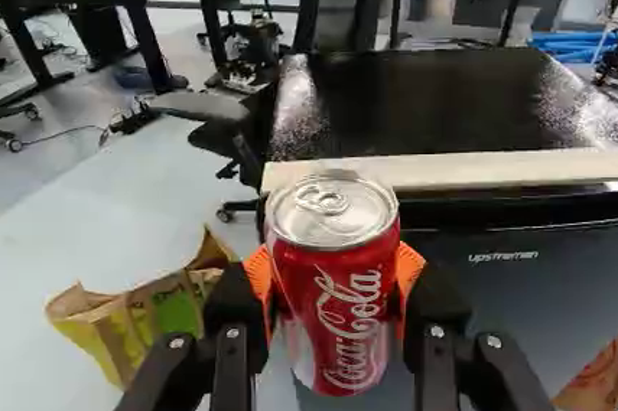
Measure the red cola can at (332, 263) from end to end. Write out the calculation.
Actual size ≈ 11.4 cm
Opposite edges: (332, 170), (332, 394)
Size in the image = 394 − 170 = 224 px
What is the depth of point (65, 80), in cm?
264.7
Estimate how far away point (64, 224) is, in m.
1.435
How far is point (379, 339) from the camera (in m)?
0.165
